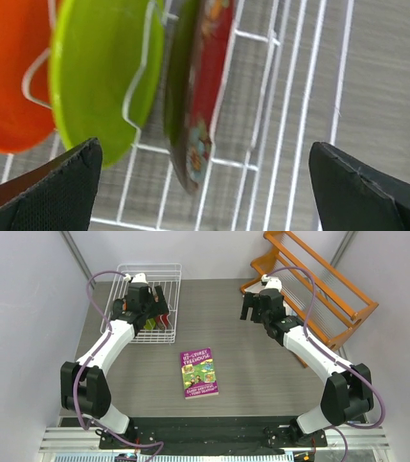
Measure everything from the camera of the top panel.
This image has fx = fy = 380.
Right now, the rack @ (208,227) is 7.6 in from the gripper tips.
